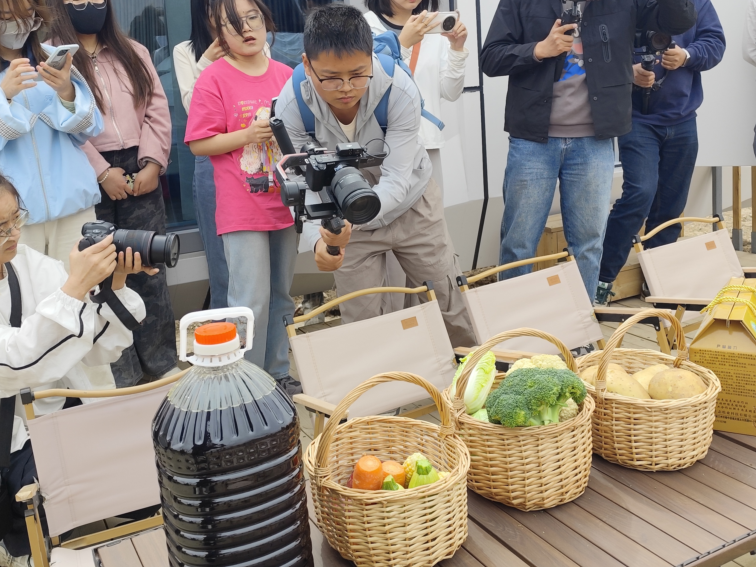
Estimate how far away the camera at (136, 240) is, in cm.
195.0
